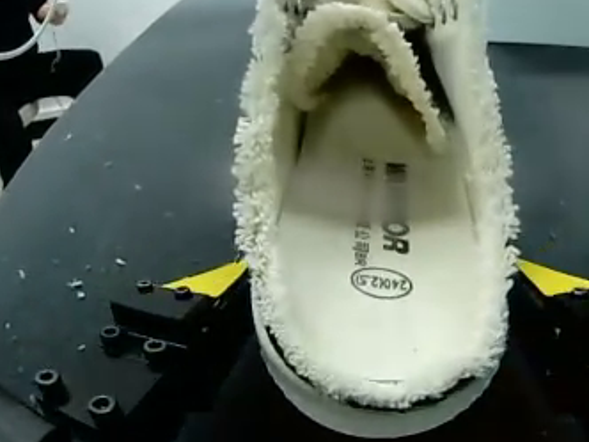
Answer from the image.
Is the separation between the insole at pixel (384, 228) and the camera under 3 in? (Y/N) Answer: N
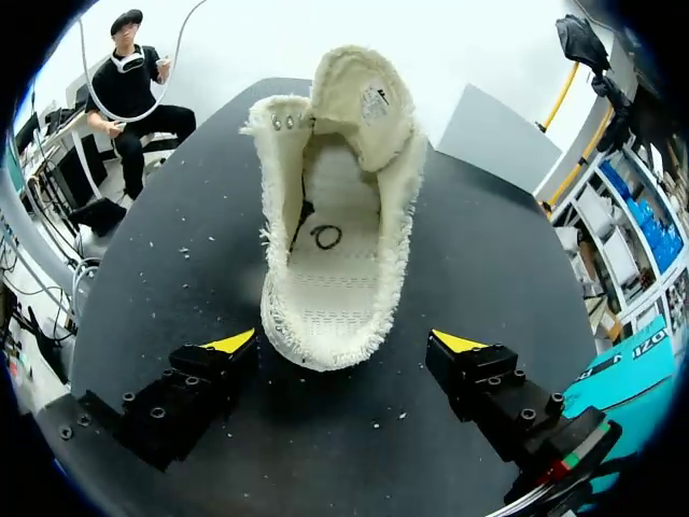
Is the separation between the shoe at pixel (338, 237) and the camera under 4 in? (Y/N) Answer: N
